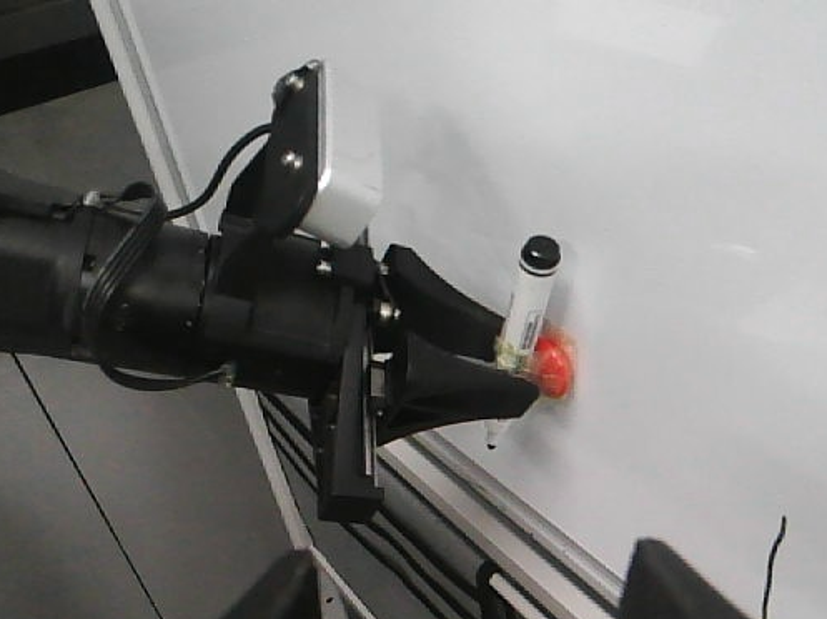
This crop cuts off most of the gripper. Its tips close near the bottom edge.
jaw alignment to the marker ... 25 millimeters right; 9 millimeters up
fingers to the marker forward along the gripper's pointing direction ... 195 millimeters
